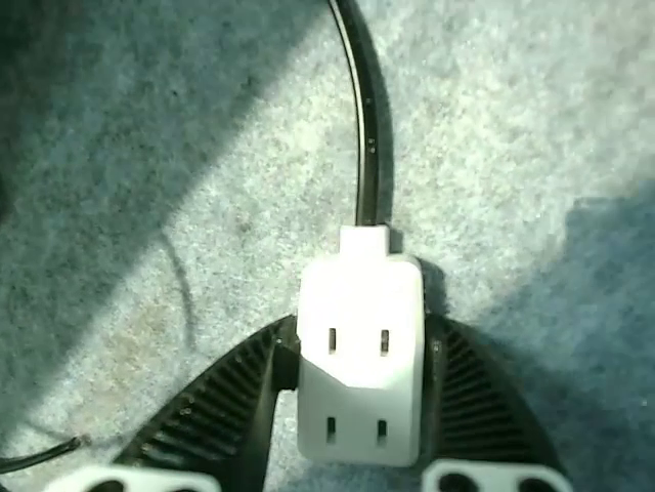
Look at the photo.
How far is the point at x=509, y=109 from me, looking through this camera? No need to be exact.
10 cm
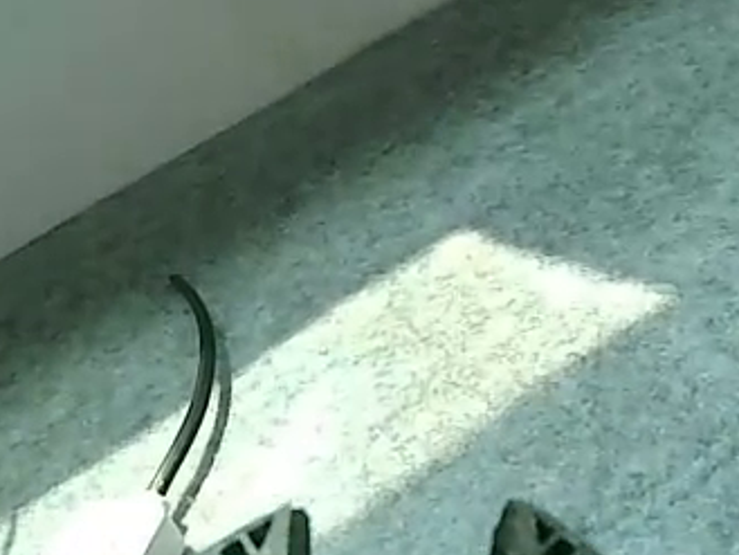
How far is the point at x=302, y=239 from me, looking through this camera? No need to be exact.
38 cm
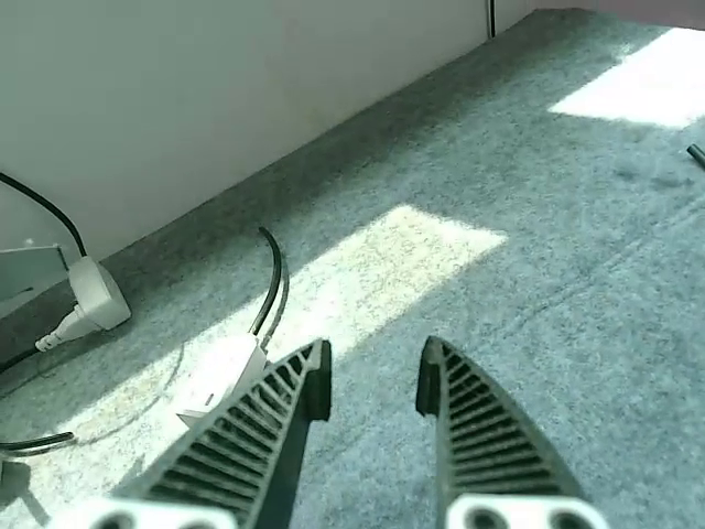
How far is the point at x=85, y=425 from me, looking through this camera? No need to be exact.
29 cm
